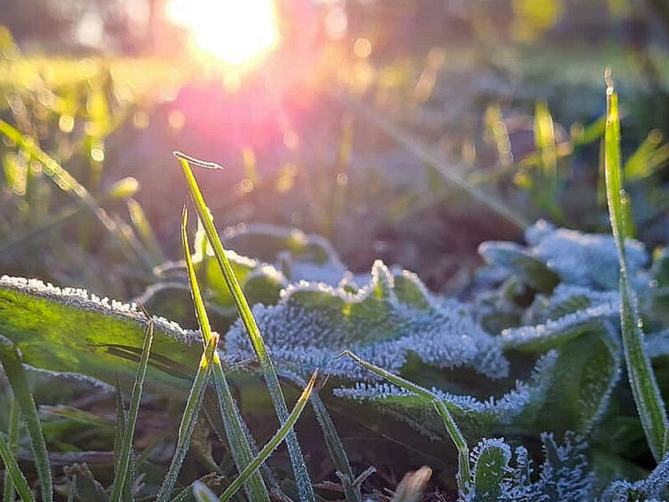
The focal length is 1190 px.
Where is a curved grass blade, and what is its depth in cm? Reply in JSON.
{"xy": [627, 292], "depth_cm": 20.3}
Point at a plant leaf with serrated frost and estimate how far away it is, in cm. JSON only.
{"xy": [82, 330], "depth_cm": 19.9}
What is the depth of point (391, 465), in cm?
21.6
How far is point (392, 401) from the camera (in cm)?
19.9
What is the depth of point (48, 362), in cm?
20.7
